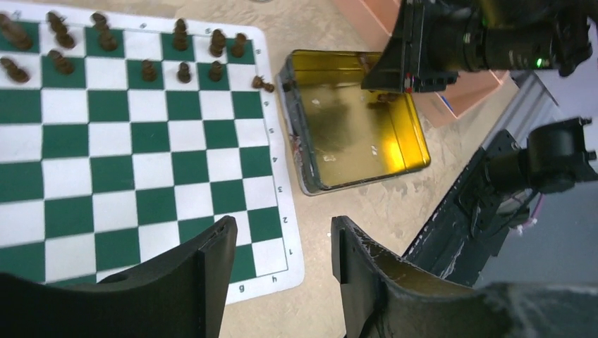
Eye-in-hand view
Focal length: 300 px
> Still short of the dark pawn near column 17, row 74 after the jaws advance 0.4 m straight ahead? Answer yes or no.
no
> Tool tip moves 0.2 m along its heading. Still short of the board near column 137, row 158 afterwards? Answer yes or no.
no
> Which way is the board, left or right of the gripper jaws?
left
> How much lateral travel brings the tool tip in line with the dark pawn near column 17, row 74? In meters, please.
0.261 m left
